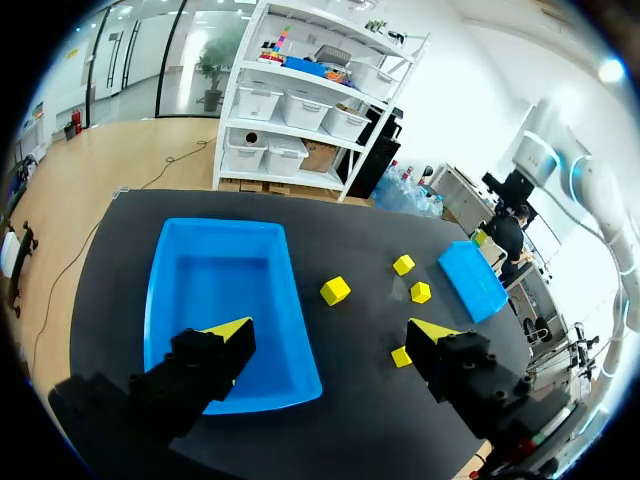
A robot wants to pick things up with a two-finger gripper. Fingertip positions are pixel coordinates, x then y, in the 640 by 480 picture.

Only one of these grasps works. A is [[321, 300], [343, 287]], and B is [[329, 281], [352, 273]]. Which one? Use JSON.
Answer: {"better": "A", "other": "finger_hits_object"}

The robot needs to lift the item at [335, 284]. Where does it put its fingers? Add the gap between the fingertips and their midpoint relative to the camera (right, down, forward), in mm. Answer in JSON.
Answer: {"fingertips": [[324, 279], [339, 309]], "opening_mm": 57, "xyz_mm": [4, 78, 327]}

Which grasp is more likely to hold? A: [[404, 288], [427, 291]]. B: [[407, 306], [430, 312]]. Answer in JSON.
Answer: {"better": "A", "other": "misses"}

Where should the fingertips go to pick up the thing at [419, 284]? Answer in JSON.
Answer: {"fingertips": [[406, 293], [429, 301]]}

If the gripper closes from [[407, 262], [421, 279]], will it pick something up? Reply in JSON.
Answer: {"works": false, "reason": "misses"}

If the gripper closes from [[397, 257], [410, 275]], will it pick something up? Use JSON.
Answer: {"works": true}

